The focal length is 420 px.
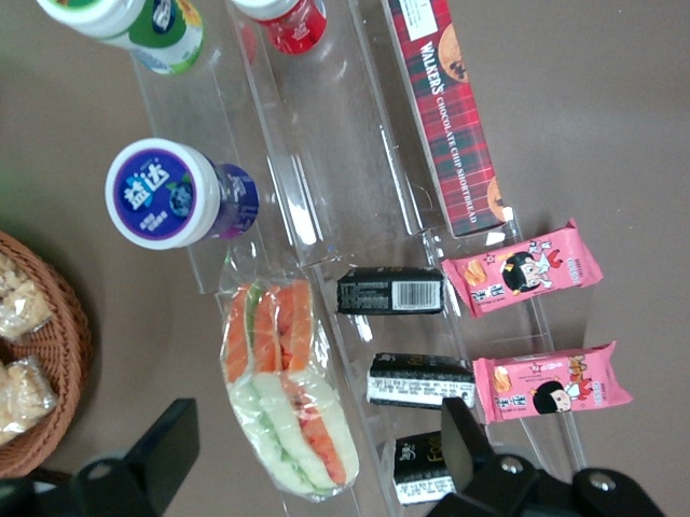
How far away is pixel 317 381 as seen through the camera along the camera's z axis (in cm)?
19.2

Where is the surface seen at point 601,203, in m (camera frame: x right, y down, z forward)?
(0.239, -0.053, 0.392)

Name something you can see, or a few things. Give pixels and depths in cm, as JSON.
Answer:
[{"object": "sandwich", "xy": [283, 389], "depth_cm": 19.0}, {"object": "red tartan biscuit box", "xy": [447, 119], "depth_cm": 29.6}]

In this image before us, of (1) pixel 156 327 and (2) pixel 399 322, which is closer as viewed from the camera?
(2) pixel 399 322

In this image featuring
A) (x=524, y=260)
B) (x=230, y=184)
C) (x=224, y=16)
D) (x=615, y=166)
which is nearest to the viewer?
(x=230, y=184)

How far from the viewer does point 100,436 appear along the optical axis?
18.86 inches

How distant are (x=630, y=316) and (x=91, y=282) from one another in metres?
0.567

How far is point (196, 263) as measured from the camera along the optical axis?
29.3cm

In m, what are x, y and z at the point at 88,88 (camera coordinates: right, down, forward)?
(-0.284, -0.185, 0.447)

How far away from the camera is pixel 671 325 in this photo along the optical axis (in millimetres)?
393

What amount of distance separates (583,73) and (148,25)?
36.9 cm

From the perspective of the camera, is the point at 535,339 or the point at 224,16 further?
the point at 535,339

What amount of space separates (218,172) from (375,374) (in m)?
0.171

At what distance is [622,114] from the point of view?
384mm

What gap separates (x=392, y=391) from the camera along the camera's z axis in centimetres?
28.8

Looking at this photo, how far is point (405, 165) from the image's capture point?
40.4 cm

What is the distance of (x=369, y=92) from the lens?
1.325 ft

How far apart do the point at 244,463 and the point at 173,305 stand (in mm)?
193
